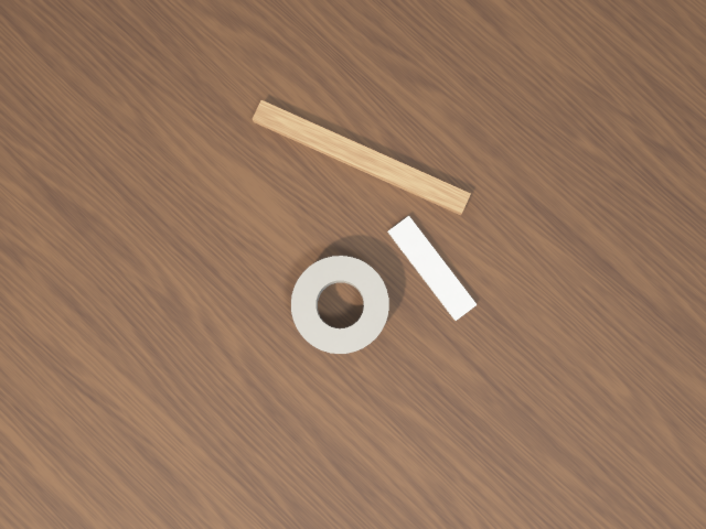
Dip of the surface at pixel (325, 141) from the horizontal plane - 0°
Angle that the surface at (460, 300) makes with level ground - 0°
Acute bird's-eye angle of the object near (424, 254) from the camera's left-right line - 53°
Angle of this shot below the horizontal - 84°
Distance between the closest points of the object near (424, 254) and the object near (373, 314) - 24 millimeters
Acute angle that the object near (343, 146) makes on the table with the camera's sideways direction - 25°
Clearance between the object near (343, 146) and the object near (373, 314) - 60 millimeters
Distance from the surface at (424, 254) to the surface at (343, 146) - 94 millimeters
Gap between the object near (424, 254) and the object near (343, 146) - 16 millimeters
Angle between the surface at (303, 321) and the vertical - 90°
